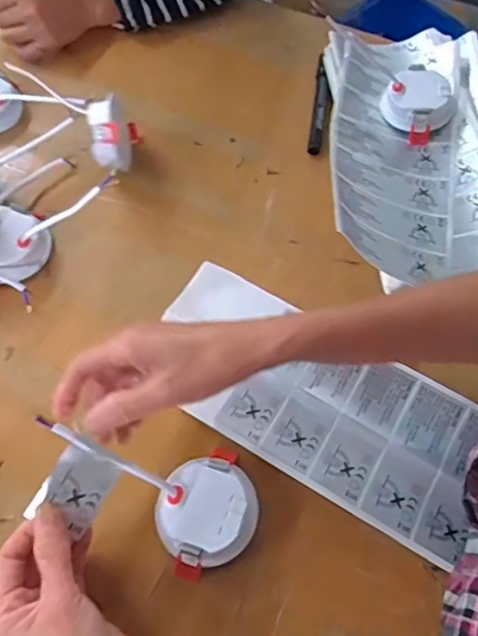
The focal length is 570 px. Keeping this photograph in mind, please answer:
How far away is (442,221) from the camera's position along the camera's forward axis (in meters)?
0.52

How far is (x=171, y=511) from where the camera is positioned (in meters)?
0.41

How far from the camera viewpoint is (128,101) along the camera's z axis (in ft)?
1.93

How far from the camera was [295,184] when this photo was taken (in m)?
0.56

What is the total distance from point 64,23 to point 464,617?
63.6 centimetres

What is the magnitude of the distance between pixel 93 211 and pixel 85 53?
8.34 inches

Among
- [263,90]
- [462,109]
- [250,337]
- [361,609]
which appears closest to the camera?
[250,337]

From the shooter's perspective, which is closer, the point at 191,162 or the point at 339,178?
the point at 339,178

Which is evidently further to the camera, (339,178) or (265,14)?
(265,14)

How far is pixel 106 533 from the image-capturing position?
43.4 cm

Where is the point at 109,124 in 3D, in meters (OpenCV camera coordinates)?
(-0.116, -0.175, 0.496)

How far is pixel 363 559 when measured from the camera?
422 mm

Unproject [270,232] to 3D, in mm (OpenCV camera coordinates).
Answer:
(30, -83, 532)

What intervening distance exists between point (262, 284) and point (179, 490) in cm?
19.3

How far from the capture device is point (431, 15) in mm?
1574

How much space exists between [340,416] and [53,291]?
0.883ft

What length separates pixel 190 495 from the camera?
1.353 feet

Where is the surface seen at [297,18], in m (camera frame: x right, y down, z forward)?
(0.070, -0.361, 0.651)

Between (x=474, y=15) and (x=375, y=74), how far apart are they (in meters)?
1.51

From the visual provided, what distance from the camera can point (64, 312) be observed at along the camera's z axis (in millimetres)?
493

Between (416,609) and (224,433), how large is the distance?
180 millimetres

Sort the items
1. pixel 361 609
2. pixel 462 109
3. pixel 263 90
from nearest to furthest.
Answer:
pixel 361 609 < pixel 462 109 < pixel 263 90

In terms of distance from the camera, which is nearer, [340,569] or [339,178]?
[340,569]
